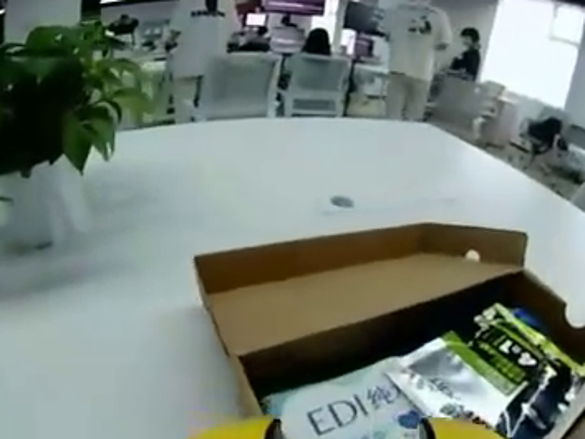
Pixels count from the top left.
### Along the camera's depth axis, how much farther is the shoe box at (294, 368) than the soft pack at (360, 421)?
3.4 centimetres

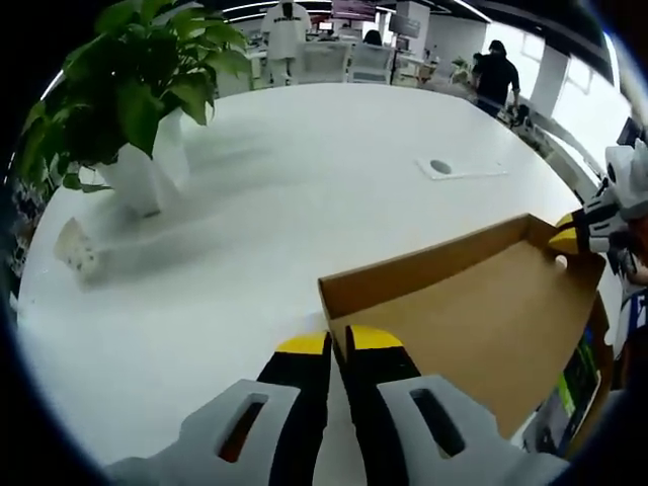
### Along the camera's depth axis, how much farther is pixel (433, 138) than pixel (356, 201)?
14.1 centimetres

